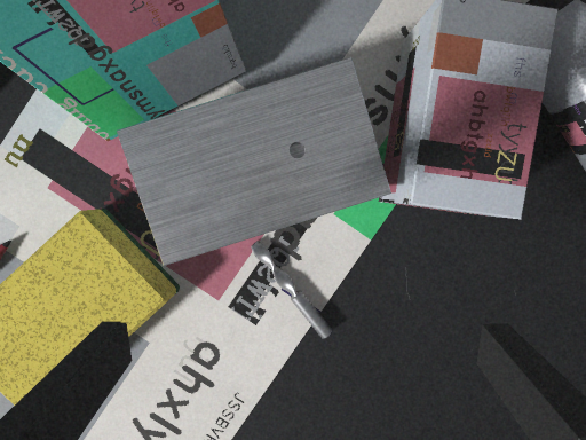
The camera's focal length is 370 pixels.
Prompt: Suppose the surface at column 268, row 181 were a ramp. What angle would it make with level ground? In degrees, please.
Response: 0°

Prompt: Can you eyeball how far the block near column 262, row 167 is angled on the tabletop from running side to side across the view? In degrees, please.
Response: 18°

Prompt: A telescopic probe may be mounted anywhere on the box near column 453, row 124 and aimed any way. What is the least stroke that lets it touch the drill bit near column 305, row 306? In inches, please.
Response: 3 in

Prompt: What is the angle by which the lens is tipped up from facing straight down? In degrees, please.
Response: 4°

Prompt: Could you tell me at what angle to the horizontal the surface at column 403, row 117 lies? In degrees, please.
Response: 90°

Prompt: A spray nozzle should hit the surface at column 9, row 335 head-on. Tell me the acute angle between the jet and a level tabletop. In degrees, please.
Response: 90°

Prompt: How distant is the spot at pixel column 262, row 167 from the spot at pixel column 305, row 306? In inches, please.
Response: 4 in

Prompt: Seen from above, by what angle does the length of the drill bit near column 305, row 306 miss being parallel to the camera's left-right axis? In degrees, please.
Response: 52°

